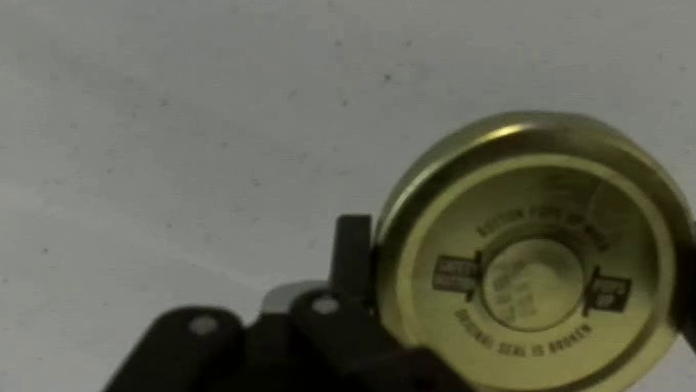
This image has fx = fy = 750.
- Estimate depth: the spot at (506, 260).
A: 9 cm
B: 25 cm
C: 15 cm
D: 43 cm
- C
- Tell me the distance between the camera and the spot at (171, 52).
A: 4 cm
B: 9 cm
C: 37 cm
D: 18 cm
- D
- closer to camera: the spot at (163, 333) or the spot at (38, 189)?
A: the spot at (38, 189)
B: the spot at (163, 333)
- B
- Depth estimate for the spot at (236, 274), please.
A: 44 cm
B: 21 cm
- B
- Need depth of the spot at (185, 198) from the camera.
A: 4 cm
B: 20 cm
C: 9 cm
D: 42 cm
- B
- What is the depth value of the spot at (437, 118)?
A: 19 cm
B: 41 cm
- A
